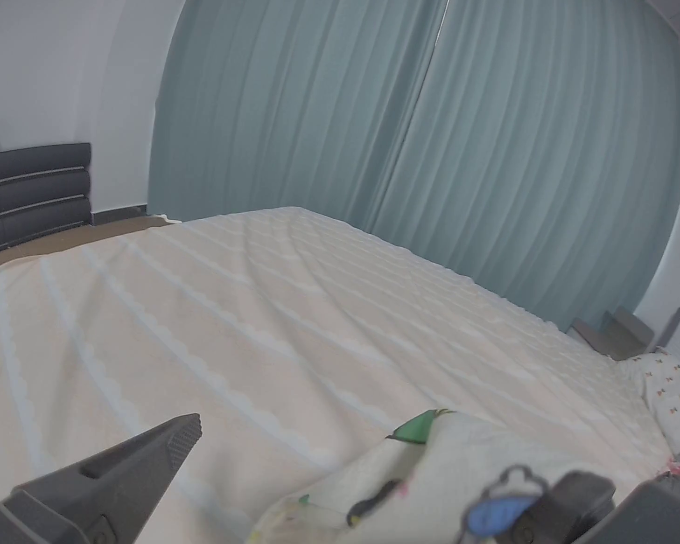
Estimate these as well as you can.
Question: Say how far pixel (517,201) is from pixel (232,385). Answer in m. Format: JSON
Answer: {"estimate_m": 1.310}

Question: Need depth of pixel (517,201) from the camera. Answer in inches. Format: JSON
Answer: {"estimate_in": 39.3}

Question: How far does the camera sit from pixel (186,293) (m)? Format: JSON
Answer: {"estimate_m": 0.275}

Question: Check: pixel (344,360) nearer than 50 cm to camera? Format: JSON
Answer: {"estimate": true}

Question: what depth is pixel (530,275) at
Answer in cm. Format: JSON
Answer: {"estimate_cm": 107.0}

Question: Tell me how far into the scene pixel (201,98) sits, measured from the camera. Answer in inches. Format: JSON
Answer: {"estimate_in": 46.8}

